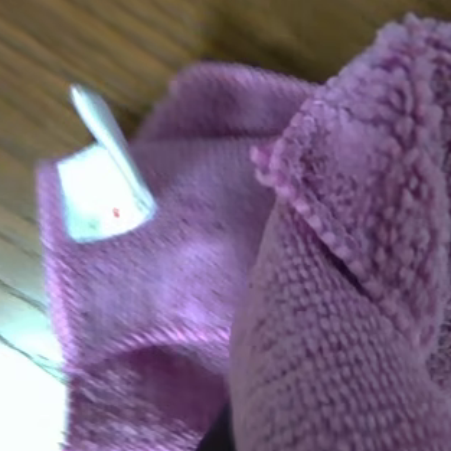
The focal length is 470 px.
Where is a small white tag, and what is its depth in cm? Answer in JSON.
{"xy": [104, 211], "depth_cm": 11.9}
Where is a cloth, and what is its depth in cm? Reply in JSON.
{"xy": [434, 298], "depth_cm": 7.7}
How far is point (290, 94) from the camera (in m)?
0.126
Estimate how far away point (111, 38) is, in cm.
12.1
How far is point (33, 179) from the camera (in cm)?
12.6
